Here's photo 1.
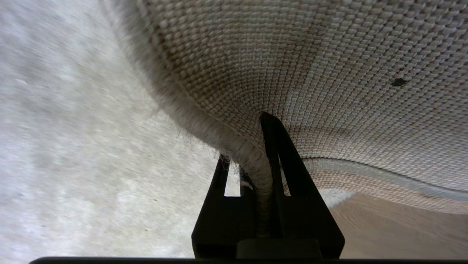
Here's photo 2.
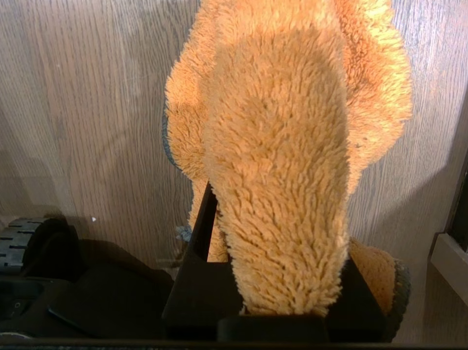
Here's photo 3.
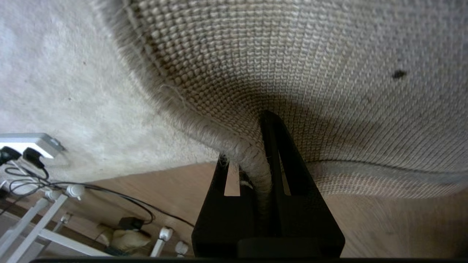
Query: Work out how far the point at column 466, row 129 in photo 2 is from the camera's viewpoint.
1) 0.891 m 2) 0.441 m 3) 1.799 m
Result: 2)
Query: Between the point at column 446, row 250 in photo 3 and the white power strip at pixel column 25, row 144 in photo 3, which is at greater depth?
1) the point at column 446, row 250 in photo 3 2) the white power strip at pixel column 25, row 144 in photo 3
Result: 2)
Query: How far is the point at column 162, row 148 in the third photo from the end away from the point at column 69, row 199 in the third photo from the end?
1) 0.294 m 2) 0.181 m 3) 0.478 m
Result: 2)
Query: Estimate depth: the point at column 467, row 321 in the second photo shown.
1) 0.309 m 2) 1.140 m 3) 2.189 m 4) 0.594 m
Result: 4)
